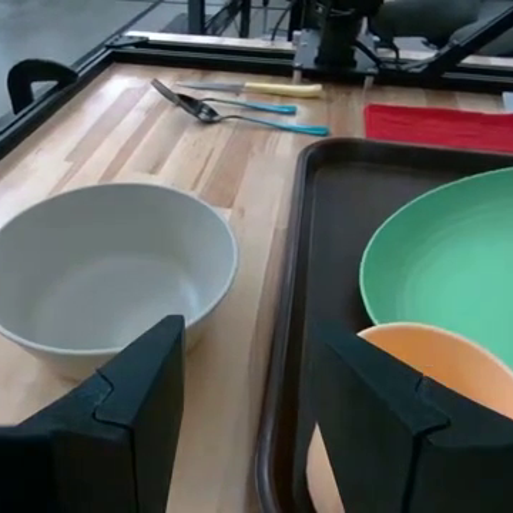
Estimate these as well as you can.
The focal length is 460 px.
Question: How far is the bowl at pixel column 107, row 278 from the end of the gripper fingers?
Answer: Around 28.3 centimetres to the bowl at pixel column 107, row 278.

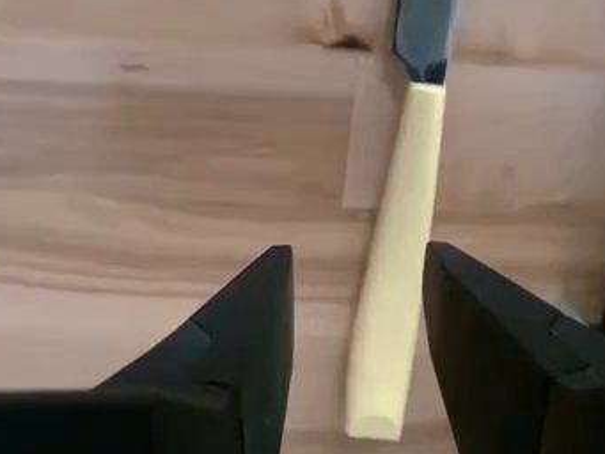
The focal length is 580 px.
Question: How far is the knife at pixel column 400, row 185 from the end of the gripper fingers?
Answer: Around 5.9 centimetres to the knife at pixel column 400, row 185.

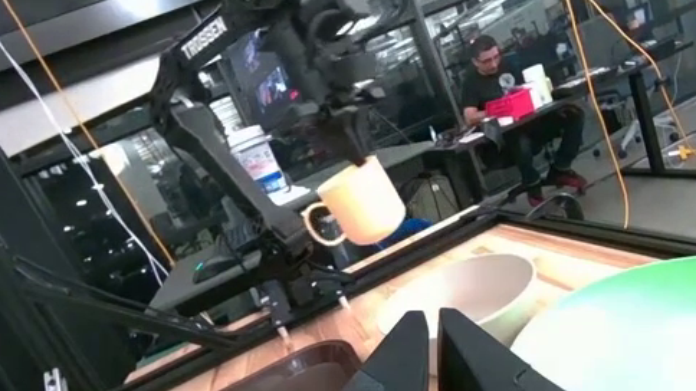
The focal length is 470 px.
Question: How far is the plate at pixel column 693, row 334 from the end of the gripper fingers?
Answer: Around 36.7 centimetres to the plate at pixel column 693, row 334.

